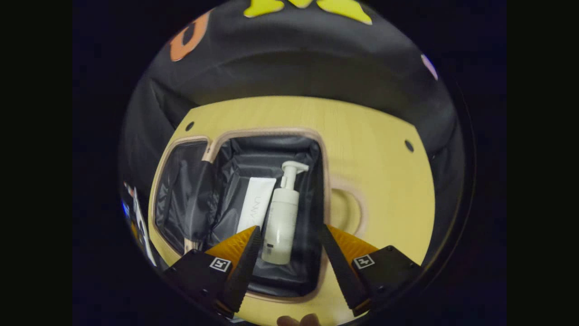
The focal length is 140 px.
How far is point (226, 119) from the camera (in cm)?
40.3
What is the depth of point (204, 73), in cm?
25.7
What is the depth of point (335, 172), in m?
0.31
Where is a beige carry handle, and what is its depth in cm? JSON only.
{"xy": [346, 213], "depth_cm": 26.3}
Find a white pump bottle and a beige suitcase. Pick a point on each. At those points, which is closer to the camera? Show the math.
White pump bottle: pixel (282, 217), depth: about 19.6 cm
Beige suitcase: pixel (269, 134), depth: about 27.0 cm
Comparison: 19.6 < 27.0
Closer to the camera: white pump bottle
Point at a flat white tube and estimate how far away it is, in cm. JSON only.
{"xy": [256, 208], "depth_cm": 22.3}
